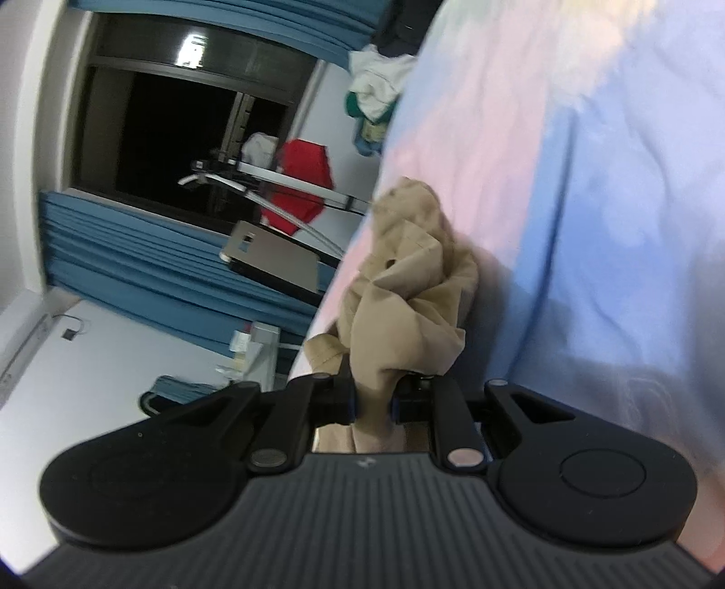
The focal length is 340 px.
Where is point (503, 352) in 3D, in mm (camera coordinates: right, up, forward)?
(83, -43, 195)

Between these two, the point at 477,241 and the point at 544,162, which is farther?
the point at 477,241

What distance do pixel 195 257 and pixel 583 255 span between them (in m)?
2.021

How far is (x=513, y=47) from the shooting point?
0.257 metres

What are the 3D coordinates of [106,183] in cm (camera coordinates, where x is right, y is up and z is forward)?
(-167.6, 63.0, 159.0)

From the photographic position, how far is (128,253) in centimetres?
174.2

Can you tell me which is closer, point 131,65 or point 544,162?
point 544,162

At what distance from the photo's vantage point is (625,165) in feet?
0.446

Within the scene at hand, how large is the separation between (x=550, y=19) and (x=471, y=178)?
0.606ft

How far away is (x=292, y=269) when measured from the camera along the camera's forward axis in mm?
1137

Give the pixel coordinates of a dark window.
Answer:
[181, 135]

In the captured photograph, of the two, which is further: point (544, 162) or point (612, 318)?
point (544, 162)

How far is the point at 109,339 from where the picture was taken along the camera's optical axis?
5.972 feet

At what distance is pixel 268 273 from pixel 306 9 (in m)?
1.057

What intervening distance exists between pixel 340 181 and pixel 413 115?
4.120 feet

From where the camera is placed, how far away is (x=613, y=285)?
0.441 feet

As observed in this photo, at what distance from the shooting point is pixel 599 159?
0.512 feet

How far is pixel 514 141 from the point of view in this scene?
24.1cm
